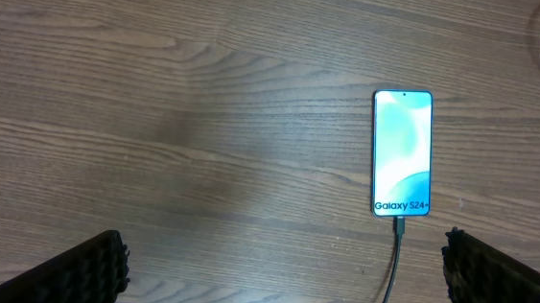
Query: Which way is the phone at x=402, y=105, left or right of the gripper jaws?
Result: Right.
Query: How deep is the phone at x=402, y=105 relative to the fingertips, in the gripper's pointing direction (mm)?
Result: 294 mm.
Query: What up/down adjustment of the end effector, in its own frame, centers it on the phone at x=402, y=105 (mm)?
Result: Down by 60 mm.
